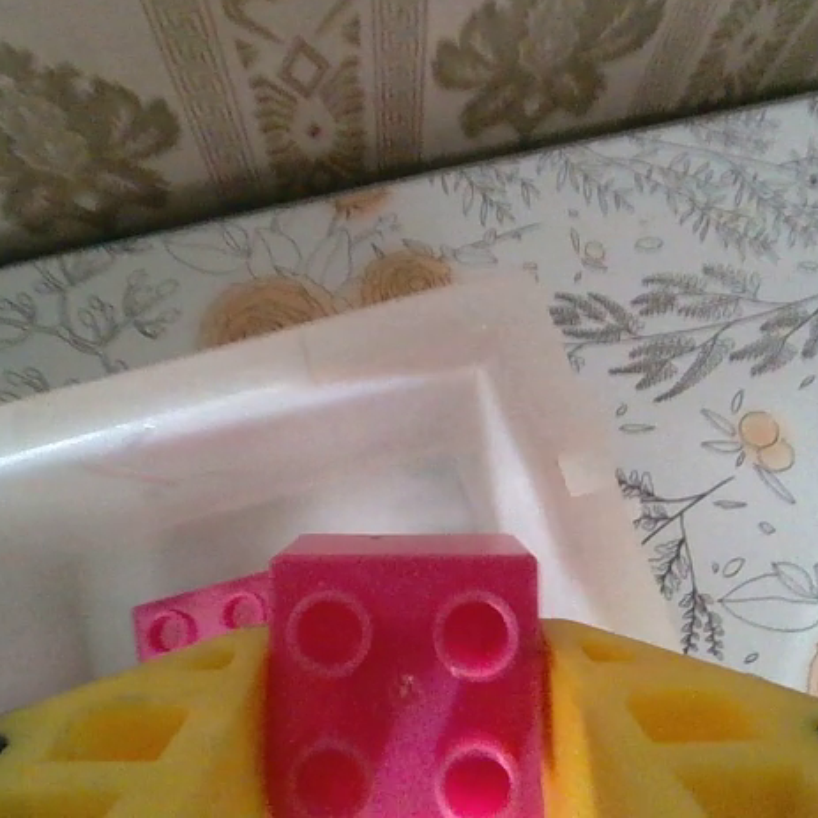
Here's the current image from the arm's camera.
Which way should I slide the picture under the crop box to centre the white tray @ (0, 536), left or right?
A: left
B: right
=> B
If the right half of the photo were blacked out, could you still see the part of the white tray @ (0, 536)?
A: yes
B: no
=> A
